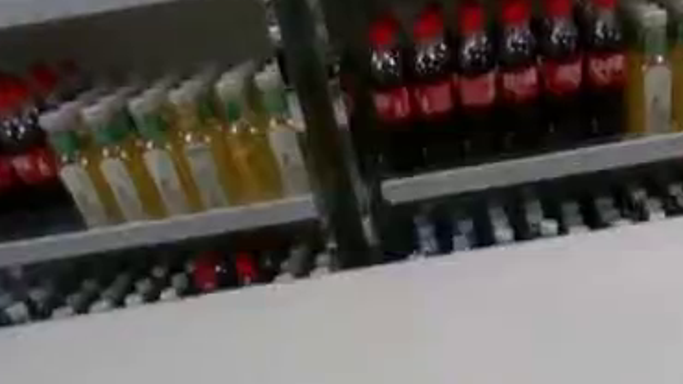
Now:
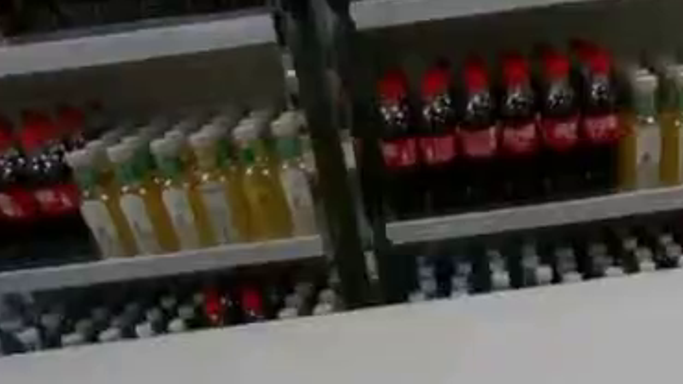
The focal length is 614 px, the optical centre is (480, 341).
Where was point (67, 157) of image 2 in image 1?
[41, 121]
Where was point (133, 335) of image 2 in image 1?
[123, 306]
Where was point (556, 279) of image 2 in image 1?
[562, 232]
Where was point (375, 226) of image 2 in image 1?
[370, 185]
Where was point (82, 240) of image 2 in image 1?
[64, 209]
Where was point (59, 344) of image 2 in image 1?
[49, 317]
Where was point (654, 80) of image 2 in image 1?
[663, 15]
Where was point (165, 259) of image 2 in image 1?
[152, 226]
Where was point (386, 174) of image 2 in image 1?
[380, 128]
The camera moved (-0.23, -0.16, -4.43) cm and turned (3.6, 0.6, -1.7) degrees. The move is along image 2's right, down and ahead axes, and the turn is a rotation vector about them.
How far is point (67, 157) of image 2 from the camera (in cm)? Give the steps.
In image 1: (41, 121)
Lens distortion: small
Corrected for the turn = (41, 121) rotated by (-3.6, -0.6, 1.7) degrees = (47, 149)
Parallax in x = 47 - 67 = -20 px
Pixels from centre = 47 - 480 = -433 px
Depth = (focal length * move right - pixels from centre * move ahead) / parallax = (614 * (-0.23) - (-433) * (-4.43)) / (-20) = (-141.22 - 1918.19) / (-20) = -2059.41 / (-20) = 103.0 cm
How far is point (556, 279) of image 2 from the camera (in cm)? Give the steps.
In image 1: (562, 232)
Lens distortion: small
Corrected for the turn = (562, 232) rotated by (-3.6, -0.6, 1.7) degrees = (557, 274)
Parallax in y = 274 - 279 = -5 px, too small to triangulate
Depth: about 121.3 cm
